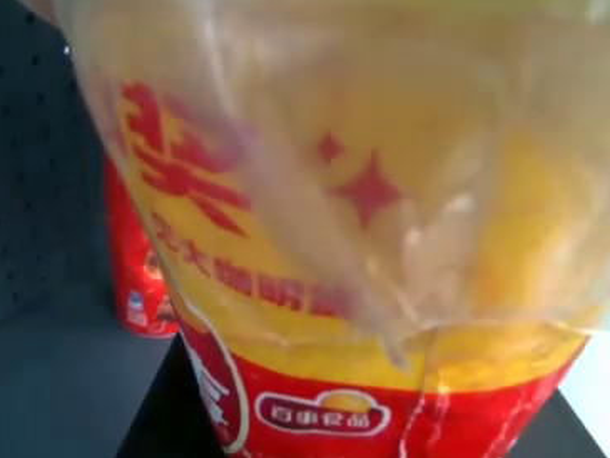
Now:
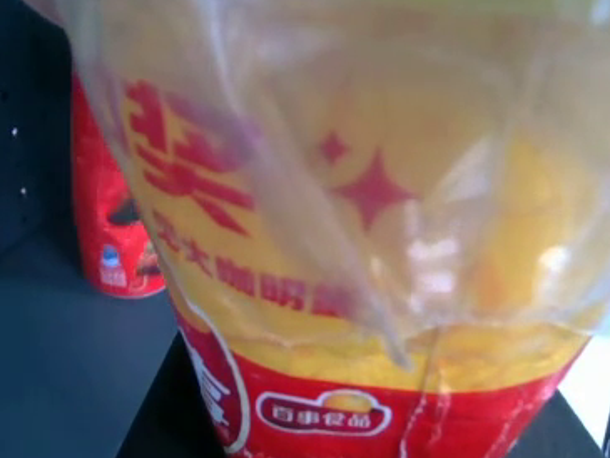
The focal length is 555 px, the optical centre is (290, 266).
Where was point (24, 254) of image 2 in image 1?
[64, 299]
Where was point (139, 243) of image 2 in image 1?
[159, 291]
